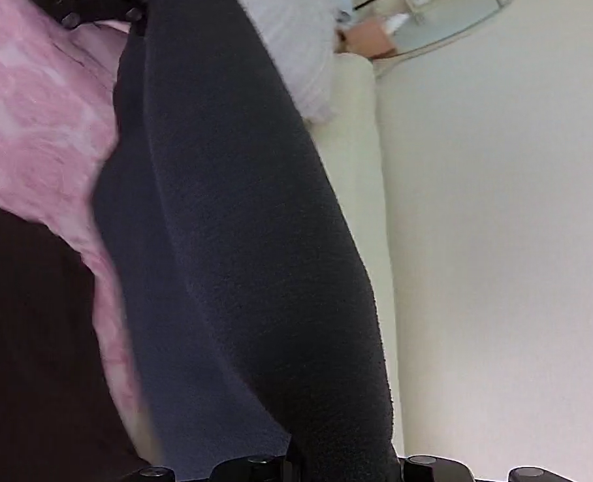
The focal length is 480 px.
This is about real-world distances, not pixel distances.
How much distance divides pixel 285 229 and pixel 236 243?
12 mm

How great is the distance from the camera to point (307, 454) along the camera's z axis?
103 millimetres

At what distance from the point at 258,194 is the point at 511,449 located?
494 millimetres

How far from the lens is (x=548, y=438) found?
1.497ft

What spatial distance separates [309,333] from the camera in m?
0.108

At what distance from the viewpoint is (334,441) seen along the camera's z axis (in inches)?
4.04

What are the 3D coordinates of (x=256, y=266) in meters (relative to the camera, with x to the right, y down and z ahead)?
(-0.009, 0.006, 0.111)

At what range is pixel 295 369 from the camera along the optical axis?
0.107m

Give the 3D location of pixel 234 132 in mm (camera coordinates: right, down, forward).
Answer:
(-15, -26, 117)

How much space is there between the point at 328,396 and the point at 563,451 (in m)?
0.466

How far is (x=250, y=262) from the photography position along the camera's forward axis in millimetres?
111

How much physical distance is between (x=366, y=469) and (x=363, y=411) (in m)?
0.013

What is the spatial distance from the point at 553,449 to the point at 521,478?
0.462m

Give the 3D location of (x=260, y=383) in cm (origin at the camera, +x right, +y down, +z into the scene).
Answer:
(-0.8, 3.1, 10.8)

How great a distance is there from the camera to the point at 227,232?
11.3 cm

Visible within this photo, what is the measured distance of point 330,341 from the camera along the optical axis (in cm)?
10.7

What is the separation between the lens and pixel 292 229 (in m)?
0.112
